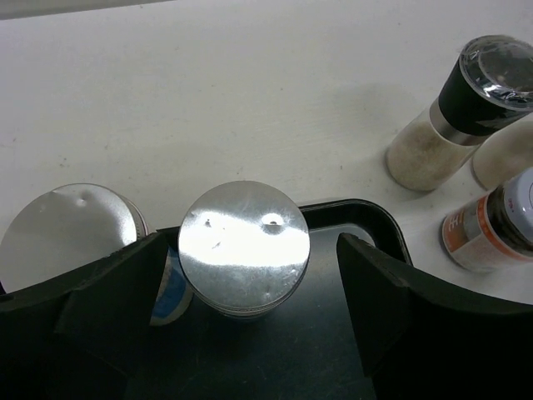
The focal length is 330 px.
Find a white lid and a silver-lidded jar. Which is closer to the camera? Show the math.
White lid: at (519, 187), depth ≈ 21.8 cm
Silver-lidded jar: at (245, 245), depth ≈ 13.9 cm
Comparison: 13.9 < 21.8
Closer: silver-lidded jar
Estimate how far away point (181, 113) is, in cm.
33.9
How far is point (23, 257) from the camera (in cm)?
13.3
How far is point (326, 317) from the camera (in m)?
0.271
